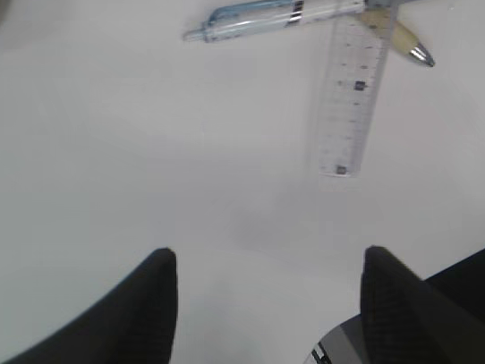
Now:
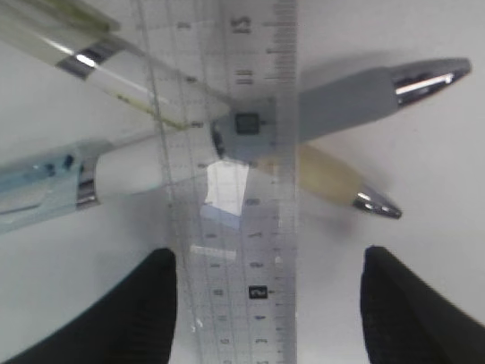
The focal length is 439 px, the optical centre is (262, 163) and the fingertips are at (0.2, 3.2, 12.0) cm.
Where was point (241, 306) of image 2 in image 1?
[348, 94]
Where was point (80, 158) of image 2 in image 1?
[294, 0]
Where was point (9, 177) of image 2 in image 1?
[257, 5]
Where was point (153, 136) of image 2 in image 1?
out of view
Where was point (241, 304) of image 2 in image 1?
[348, 93]
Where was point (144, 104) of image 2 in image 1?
out of view
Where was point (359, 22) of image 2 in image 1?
out of view
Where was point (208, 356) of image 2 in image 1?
[320, 129]
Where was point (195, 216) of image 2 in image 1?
[343, 33]
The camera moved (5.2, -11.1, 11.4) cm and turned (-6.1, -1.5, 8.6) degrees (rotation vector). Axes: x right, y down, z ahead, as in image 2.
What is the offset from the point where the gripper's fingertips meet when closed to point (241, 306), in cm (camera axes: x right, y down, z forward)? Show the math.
In image 1: (348, 94)
Lens distortion: small
Without the rotation = (348, 94) rotated by (6.1, 1.5, -8.6) degrees = (347, 31)
Parallax in y = 31 - 306 = -275 px
Pixels from centre = 31 - 163 = -132 px
Depth = (focal length * move down - pixels from centre * move ahead) / parallax = (439 * (-11.1) - (-132) * 11.4) / (-275) = (-4872.9 - (-1504.8)) / (-275) = -3368.1 / (-275) = 12.2 cm
Right of the camera = (x - centre x) * depth / focal length = (241 - 262) * 12.2 / 439 = -0.6 cm
Down from the camera = (y - centre y) * depth / focal length = (306 - 163) * 12.2 / 439 = 4.0 cm
From the fingertips = (right, down, depth) - fingertips = (-0.6, 4.0, 12.2) - (0.2, 3.2, 12.0) = (-0.8, 0.8, 0.2) cm
Between the fingers? yes
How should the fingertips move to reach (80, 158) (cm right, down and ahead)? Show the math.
In image 1: (294, 0)
Lens distortion: small
Without the rotation = (294, 0) rotated by (6.1, 1.5, -8.6) degrees = (278, -60)
Parallax in y = -60 - 158 = -218 px
Pixels from centre = -60 - 163 = -223 px
Depth = (focal length * move down - pixels from centre * move ahead) / parallax = (439 * (-11.1) - (-223) * 11.4) / (-218) = (-4872.9 - (-2542.2)) / (-218) = -2330.7 / (-218) = 10.7 cm
Right of the camera = (x - centre x) * depth / focal length = (80 - 262) * 10.7 / 439 = -4.4 cm
Down from the camera = (y - centre y) * depth / focal length = (158 - 163) * 10.7 / 439 = -0.1 cm
From the fingertips = (right, down, depth) - fingertips = (-4.4, -0.1, 10.7) - (0.2, 3.2, 12.0) = (-4.6, -3.3, -1.3) cm
Between the fingers? no
